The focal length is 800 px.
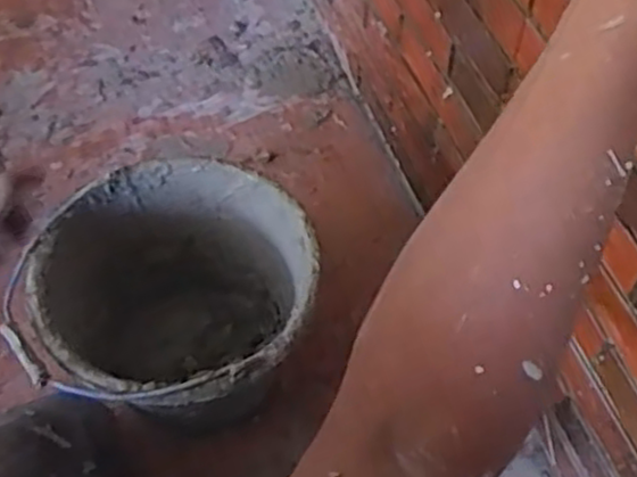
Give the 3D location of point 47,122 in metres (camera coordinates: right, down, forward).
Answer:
(-0.408, -0.174, 1.201)

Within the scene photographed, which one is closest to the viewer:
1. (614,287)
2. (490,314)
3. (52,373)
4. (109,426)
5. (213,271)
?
(490,314)

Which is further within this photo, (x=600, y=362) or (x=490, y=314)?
(x=600, y=362)

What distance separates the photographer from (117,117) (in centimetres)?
120.5

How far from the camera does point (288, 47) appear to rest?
129.5 centimetres

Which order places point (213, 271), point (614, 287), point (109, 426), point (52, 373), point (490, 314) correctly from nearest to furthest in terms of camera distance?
point (490, 314), point (614, 287), point (52, 373), point (109, 426), point (213, 271)

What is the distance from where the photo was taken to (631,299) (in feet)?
2.151

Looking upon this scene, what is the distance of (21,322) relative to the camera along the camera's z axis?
76.3 cm

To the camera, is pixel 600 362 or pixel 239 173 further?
pixel 239 173

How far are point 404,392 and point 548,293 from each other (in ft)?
0.249

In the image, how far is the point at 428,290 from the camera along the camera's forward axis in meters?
0.355

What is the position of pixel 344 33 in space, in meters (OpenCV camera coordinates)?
(0.040, -0.323, 1.257)

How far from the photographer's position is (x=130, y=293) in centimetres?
97.3

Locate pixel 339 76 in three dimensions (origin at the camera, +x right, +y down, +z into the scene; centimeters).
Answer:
(3.3, -25.5, 125.8)

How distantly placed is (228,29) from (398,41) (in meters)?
0.396

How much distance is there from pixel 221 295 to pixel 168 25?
21.50 inches

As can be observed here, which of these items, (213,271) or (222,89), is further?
(222,89)

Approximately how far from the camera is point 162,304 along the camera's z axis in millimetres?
993

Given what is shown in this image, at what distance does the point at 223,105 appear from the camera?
1.225m

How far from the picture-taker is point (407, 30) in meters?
0.995

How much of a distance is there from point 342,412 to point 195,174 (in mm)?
576

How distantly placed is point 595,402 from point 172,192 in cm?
50.4

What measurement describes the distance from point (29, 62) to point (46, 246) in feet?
1.846
